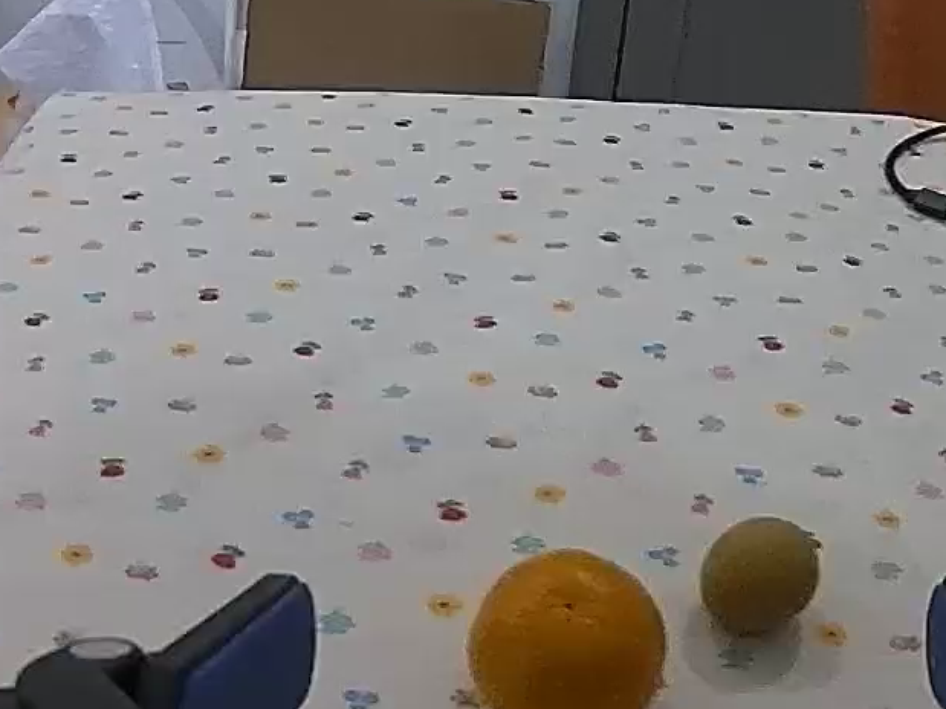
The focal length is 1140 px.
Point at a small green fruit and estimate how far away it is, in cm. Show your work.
Location: (758, 573)
Edges: (756, 638), (762, 516)
Apparent size = √((762 - 756)² + (638 - 516)²) = 122 px
Actual size ≈ 2.8 cm
Distance from the camera = focal length · actual size / apparent size = 1140 · 2.8 / 122 = 26.2 cm
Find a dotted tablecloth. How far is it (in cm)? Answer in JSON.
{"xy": [485, 280], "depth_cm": 37.1}
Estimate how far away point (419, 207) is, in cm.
41.2
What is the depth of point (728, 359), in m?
0.35
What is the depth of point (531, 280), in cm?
37.4
